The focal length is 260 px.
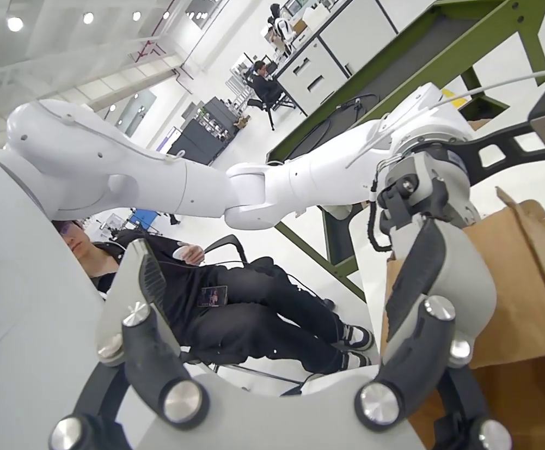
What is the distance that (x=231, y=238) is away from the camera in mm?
1193

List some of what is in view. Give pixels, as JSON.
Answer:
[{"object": "carton", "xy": [542, 315]}]

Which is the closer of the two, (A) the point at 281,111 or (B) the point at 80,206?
(B) the point at 80,206

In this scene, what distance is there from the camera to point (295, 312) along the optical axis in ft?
3.07

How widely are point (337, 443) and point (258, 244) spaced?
246.7 cm

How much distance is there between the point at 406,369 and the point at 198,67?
6842 millimetres

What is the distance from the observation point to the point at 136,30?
5.34m

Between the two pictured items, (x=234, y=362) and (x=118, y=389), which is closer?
(x=118, y=389)

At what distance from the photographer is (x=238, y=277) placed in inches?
39.55

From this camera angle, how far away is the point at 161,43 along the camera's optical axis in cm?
564.0

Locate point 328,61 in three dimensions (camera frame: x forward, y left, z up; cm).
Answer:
(160.1, -33.7, 102.9)

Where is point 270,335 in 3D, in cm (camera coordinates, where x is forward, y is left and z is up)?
(84.0, 1.6, -35.9)

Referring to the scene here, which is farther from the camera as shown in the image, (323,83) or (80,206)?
(323,83)

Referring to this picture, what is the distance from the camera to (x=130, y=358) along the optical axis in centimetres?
6.7

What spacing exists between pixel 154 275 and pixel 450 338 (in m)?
0.11

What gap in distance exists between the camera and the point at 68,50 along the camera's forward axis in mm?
4479

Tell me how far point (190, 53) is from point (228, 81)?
111.3cm

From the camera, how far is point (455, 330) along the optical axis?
0.08m
